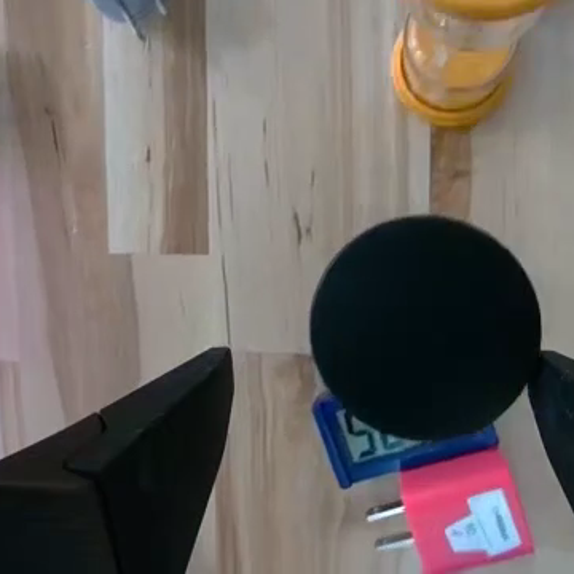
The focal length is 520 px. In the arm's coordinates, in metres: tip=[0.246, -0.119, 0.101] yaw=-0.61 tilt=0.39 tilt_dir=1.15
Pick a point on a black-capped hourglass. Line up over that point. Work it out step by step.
Black-capped hourglass: pixel (423, 326)
Going straight down, the gripper lands at: (380, 381)
Error right in the picture ≈ 0.009 m
Error up in the picture ≈ 0.012 m
Picture right, in the arm's axes = (cos(yaw), sin(yaw)) = (cos(-0.61), sin(-0.61)) = (0.820, -0.573)
Picture up, in the arm's axes = (-sin(yaw), cos(yaw)) = (0.573, 0.820)
Move = error right · picture right + error up · picture up = 0.009 · (0.820, -0.573) + 0.012 · (0.573, 0.820) = (0.014, 0.005) m
Goal = tip + move = (0.246, -0.119) + (0.014, 0.005) = (0.260, -0.114) m
Length of the move = √(0.014² + 0.005²) = 0.015 m
Lined up to begin with (within 0.02 m)? 0.015 < 0.02, so yes
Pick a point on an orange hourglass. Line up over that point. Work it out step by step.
Orange hourglass: pixel (459, 58)
Going straight down, the gripper lands at: (380, 381)
Error right in the picture ≈ 0.022 m
Error up in the picture ≈ 0.081 m
Picture right, in the arm's axes = (cos(yaw), sin(yaw)) = (cos(-0.61), sin(-0.61)) = (0.820, -0.573)
Picture up, in the arm's axes = (-sin(yaw), cos(yaw)) = (0.573, 0.820)
Move = error right · picture right + error up · picture up = 0.022 · (0.820, -0.573) + 0.081 · (0.573, 0.820) = (0.064, 0.054) m
Goal = tip + move = (0.246, -0.119) + (0.064, 0.054) = (0.310, -0.065) m
Length of the move = √(0.064² + 0.054²) = 0.084 m
Lined up to begin with (within 0.02 m)? 0.084 ≥ 0.02, so no
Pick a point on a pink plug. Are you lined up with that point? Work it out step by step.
Pink plug: pixel (459, 511)
Going straight down, the gripper lands at: (380, 381)
Error right in the picture ≈ 0.027 m
Error up in the picture ≈ -0.053 m
Picture right, in the arm's axes = (cos(yaw), sin(yaw)) = (cos(-0.61), sin(-0.61)) = (0.820, -0.573)
Picture up, in the arm's axes = (-sin(yaw), cos(yaw)) = (0.573, 0.820)
Move = error right · picture right + error up · picture up = 0.027 · (0.820, -0.573) + (-0.053) · (0.573, 0.820) = (-0.008, -0.059) m
Goal = tip + move = (0.246, -0.119) + (-0.008, -0.059) = (0.238, -0.178) m
Length of the move = √((-0.008)² + (-0.059)²) = 0.060 m
Lined up (within 0.02 m)? 0.060 ≥ 0.02, so no
